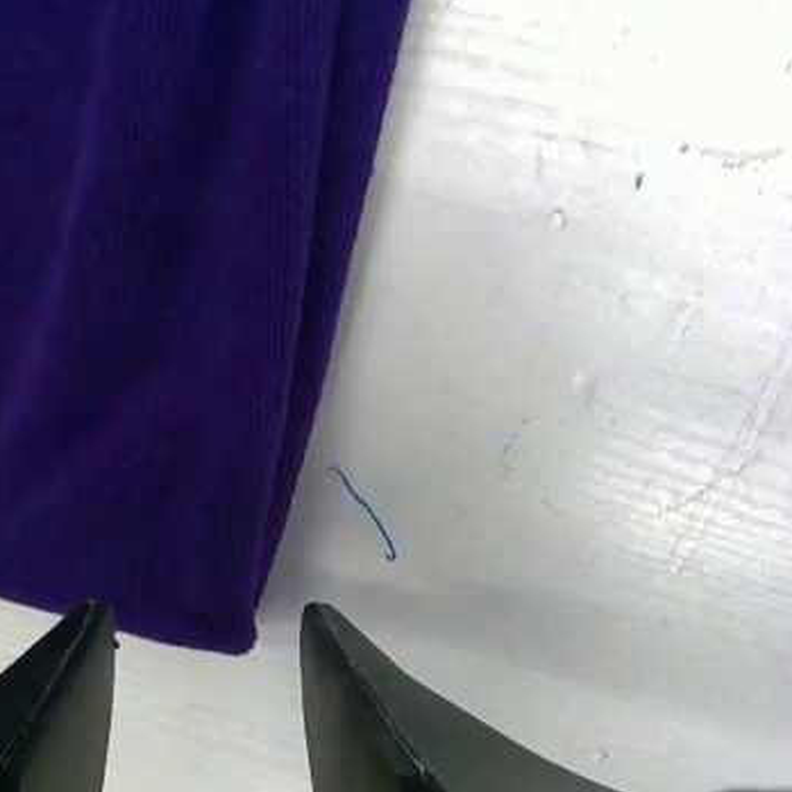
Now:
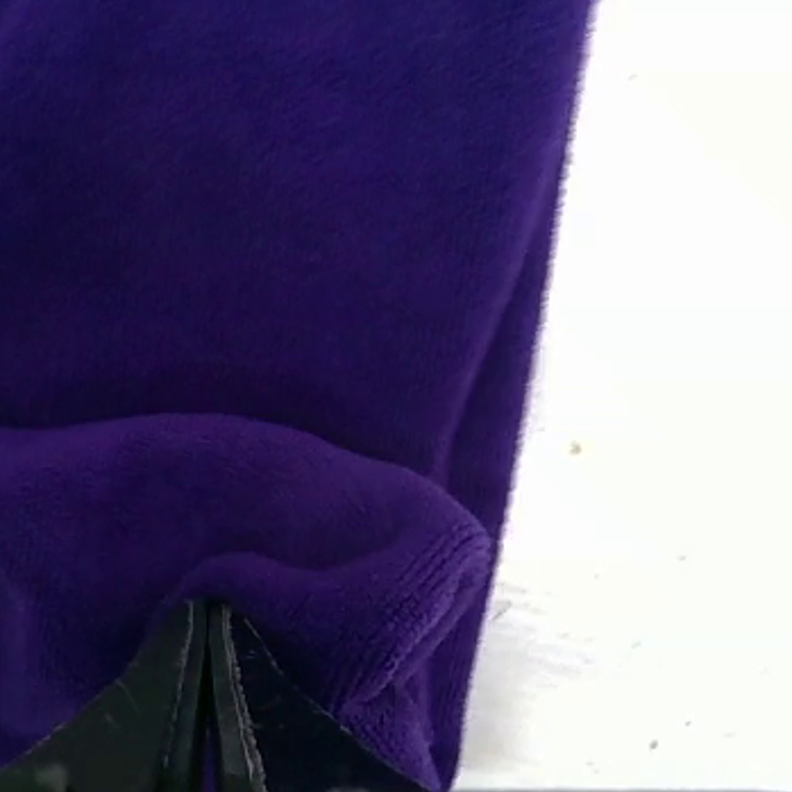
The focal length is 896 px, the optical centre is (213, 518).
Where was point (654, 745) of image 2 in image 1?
[640, 185]
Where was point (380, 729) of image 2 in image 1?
moved
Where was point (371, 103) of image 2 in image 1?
out of view
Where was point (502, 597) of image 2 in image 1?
out of view
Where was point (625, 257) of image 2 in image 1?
out of view
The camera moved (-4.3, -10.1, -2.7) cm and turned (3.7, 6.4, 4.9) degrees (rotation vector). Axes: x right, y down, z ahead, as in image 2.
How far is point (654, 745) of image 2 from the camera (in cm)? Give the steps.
Match in image 1: (640, 185)
Lens distortion: small
Without the rotation = (640, 185) rotated by (-3.7, -6.4, -4.9) degrees = (490, 233)
Disparity in y = 233 - 745 = -512 px
Pixels from centre = 233 - 518 = -285 px
Depth = (focal length * move down - pixels from centre * move ahead) / disparity = (896 * (-10.1) - (-285) * (-2.7)) / (-512) = (-9049.6 - 769.5) / (-512) = -9819.1 / (-512) = 19.2 cm
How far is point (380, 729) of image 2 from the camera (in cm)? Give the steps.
Match in image 1: it moved, so can't triangulate
Depth ≈ 13.8 cm
